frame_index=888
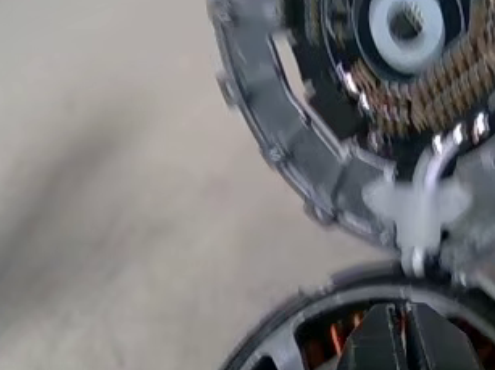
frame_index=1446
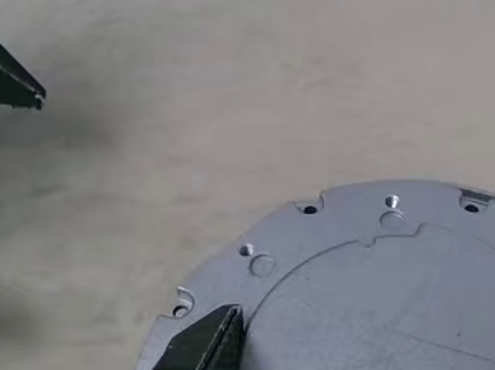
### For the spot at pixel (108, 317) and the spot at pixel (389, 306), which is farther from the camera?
the spot at pixel (108, 317)

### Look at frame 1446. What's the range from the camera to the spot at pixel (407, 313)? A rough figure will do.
Estimated at 10 cm.

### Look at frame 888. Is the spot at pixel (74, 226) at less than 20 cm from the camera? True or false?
False.

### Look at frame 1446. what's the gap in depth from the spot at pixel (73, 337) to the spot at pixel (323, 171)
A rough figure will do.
Approximately 2 cm.

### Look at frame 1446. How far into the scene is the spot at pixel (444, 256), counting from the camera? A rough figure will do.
About 11 cm from the camera.

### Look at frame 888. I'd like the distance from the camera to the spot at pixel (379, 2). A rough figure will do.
It's roughly 11 cm from the lens.

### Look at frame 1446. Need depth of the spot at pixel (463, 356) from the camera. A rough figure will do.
9 cm or so.

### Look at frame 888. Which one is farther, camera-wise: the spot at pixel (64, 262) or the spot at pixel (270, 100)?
The spot at pixel (64, 262) is further.

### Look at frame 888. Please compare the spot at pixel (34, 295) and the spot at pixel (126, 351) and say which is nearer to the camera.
That's the spot at pixel (126, 351).

